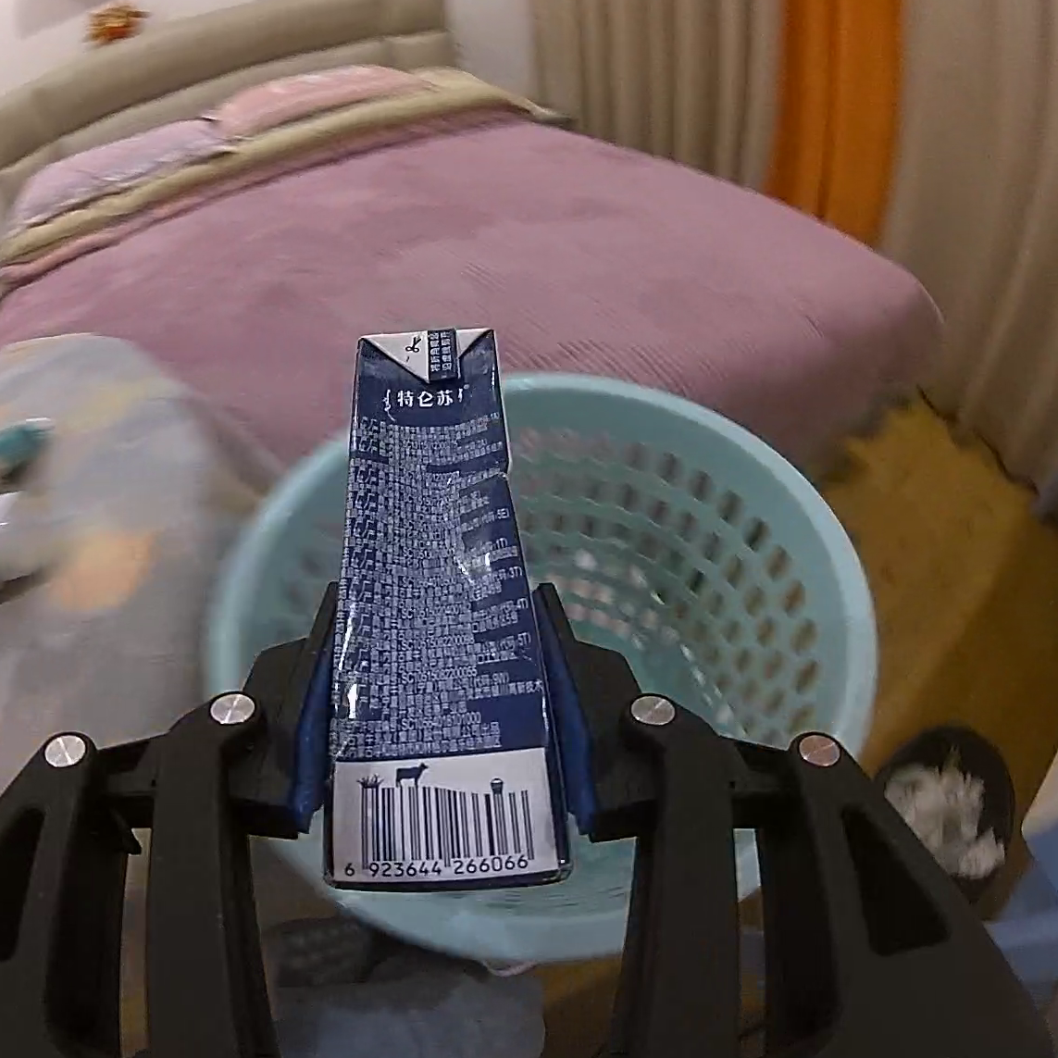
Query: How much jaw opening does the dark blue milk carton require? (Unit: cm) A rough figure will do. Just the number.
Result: 4
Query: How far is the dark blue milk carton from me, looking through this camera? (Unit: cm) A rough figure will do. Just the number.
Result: 7
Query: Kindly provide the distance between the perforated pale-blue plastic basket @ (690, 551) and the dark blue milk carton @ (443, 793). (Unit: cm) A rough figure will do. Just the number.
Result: 27
